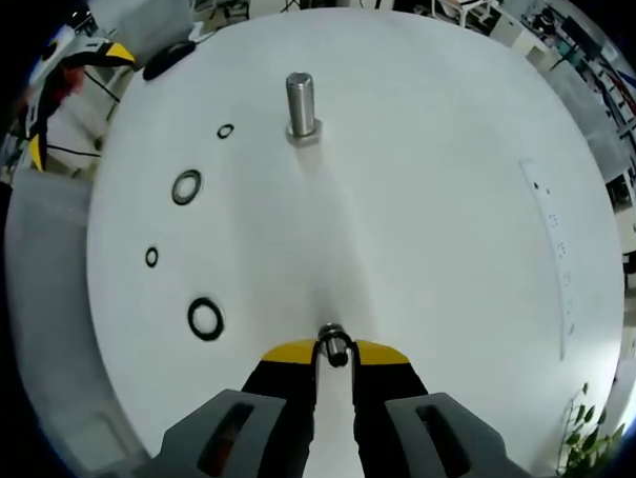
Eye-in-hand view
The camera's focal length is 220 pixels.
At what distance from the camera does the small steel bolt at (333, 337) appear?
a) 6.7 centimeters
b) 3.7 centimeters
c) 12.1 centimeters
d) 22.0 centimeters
c)
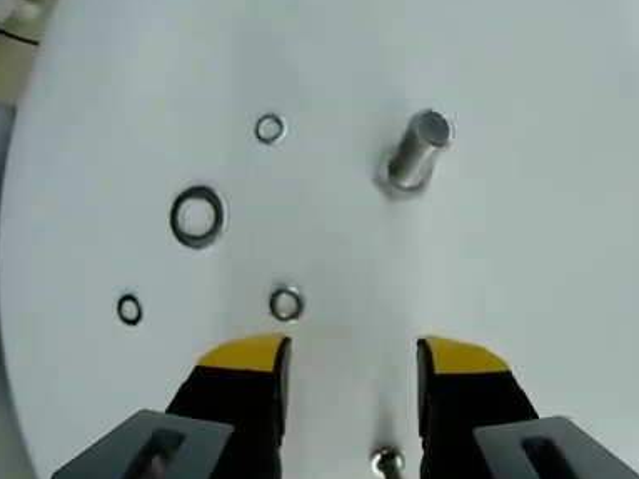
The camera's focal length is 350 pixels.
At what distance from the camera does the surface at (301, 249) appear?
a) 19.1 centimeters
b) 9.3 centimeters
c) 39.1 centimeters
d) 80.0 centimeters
a)
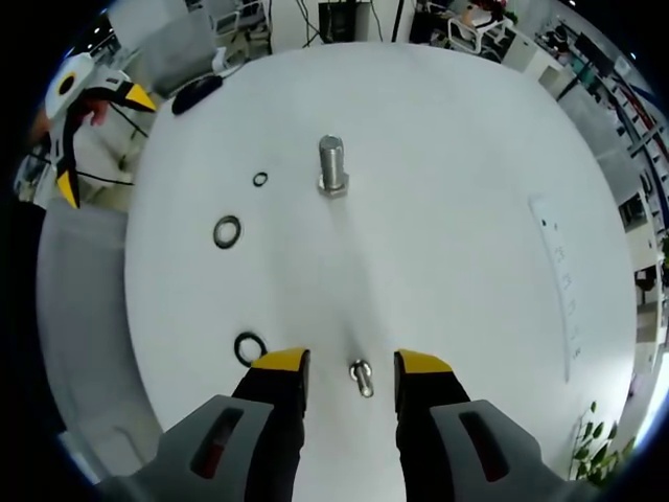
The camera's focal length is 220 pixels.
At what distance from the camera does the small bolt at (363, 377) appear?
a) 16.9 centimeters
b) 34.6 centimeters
a)
